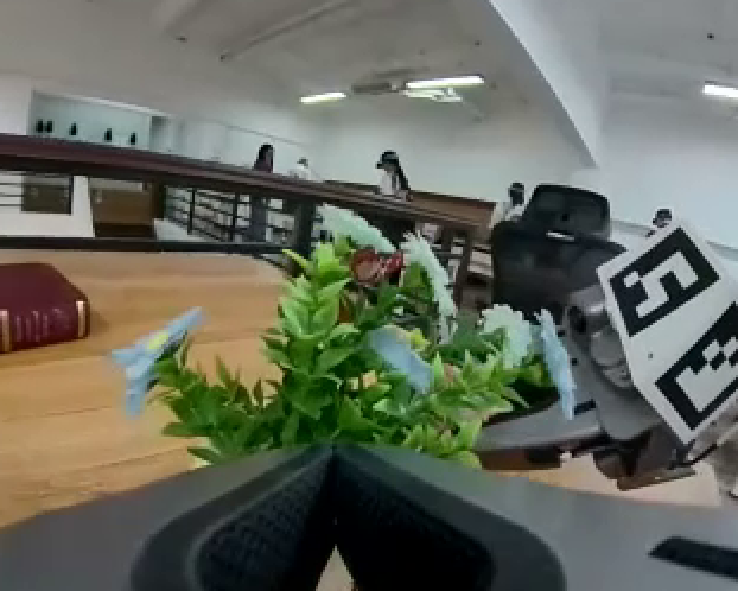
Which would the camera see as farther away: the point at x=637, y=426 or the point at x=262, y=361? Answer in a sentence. Of the point at x=637, y=426 and the point at x=262, y=361, the more remote from the camera is the point at x=262, y=361.
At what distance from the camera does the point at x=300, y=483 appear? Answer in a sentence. The point at x=300, y=483 is at a depth of 8.6 centimetres.
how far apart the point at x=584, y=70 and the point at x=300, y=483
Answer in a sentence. The segment joining the point at x=584, y=70 and the point at x=300, y=483 has a length of 422.8 centimetres.
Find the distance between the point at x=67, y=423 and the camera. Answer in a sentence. The distance from the camera to the point at x=67, y=423 is 20.2 centimetres.
